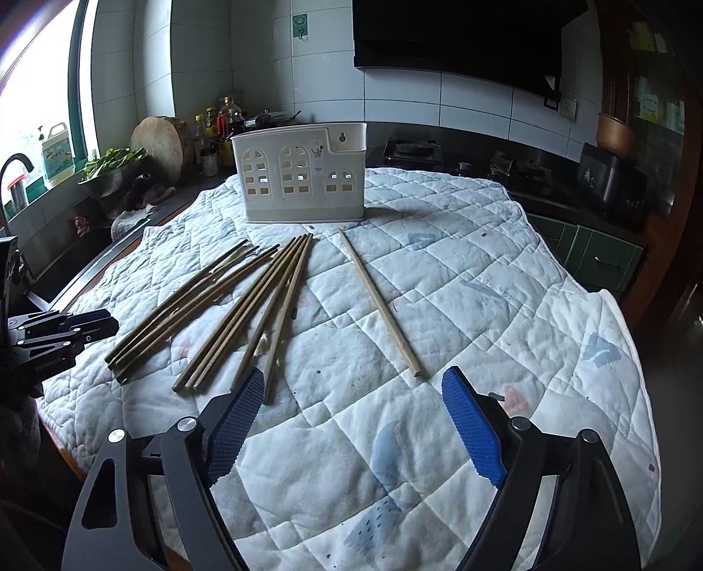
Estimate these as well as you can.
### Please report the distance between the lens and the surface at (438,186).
522 mm

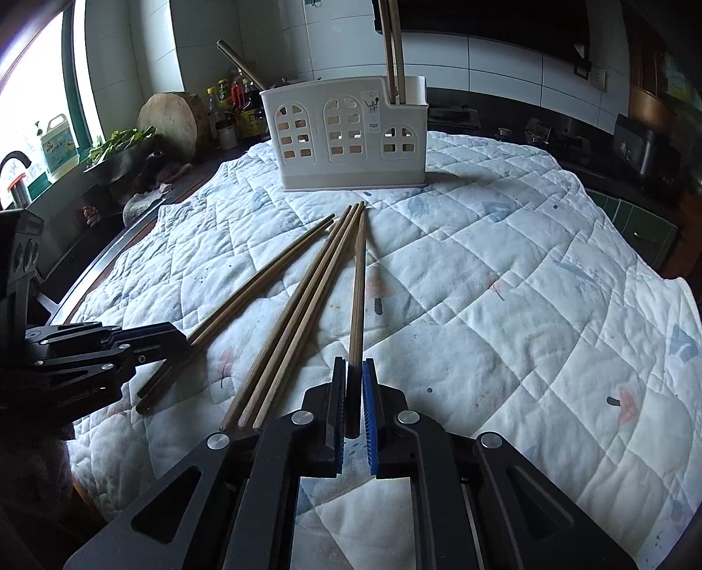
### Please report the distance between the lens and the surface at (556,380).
125 mm

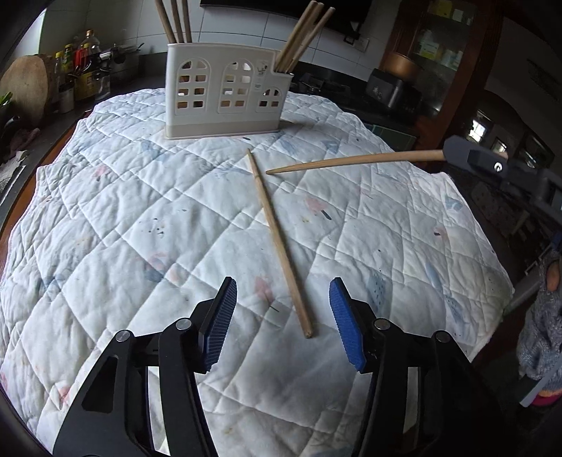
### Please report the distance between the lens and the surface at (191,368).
56 mm

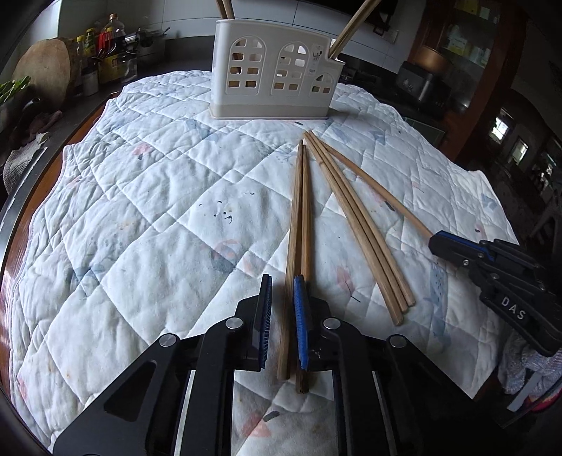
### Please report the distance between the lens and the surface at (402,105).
772 mm

